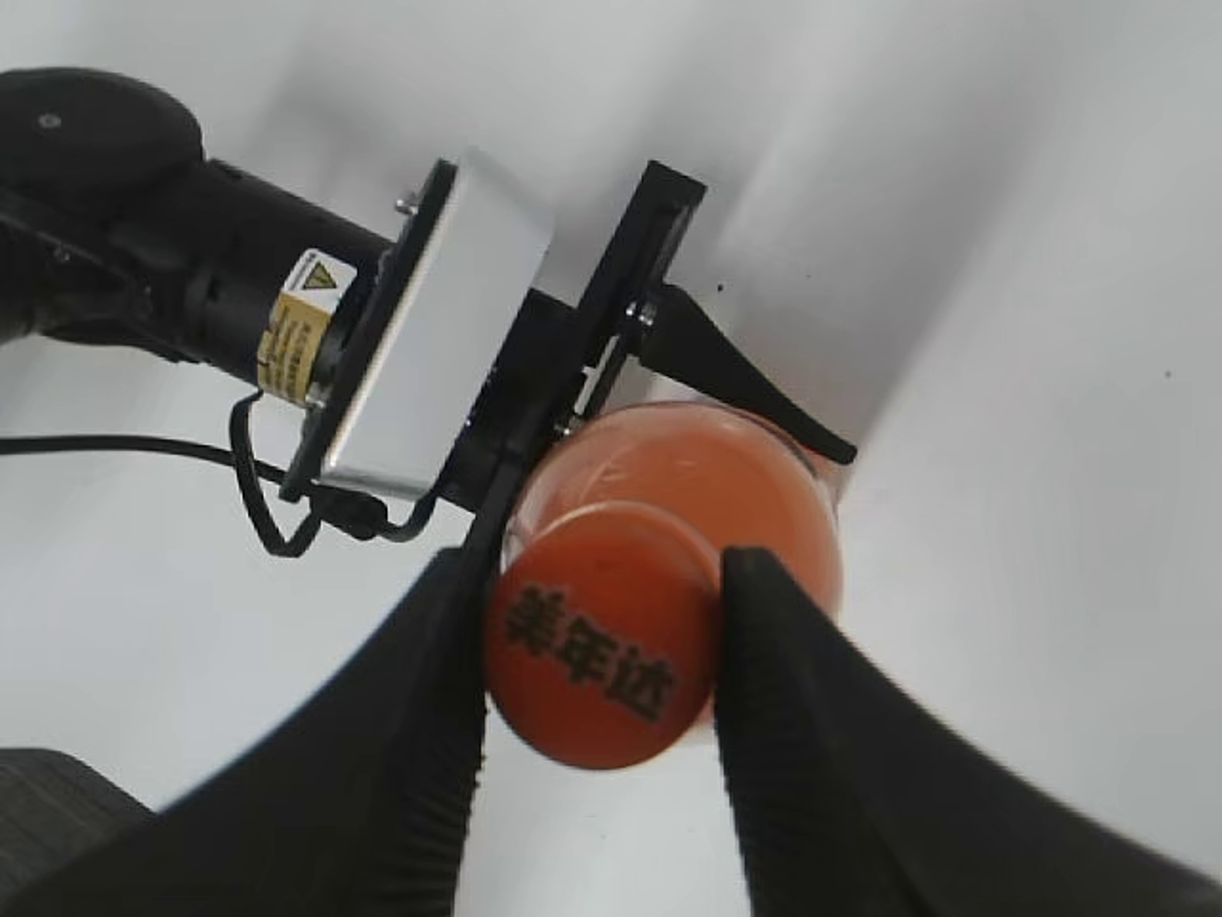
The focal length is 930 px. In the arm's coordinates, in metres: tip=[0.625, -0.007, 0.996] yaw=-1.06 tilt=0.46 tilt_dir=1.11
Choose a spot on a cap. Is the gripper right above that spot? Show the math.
Cap: at (602, 660)
Spot straight below the gripper: (605, 623)
Gap right in the picture ~ 0.003 m
Gap up in the picture ~ -0.001 m
Picture right, in the arm's axes = (cos(yaw), sin(yaw)) = (cos(-1.06), sin(-1.06)) = (0.489, -0.872)
Picture up, in the arm's axes = (-sin(yaw), cos(yaw)) = (0.872, 0.489)
Move = gap right * picture right + gap up * picture up = 0.003 * (0.489, -0.872) + (-0.001) * (0.872, 0.489) = (0.001, -0.003) m
Goal = tip + move = (0.625, -0.007) + (0.001, -0.003) = (0.626, -0.010) m
Distance to move = sqrt(0.001**2 + (-0.003)**2) = 0.003 m
Lined up (within 0.02 m)? 0.003 < 0.02, so yes
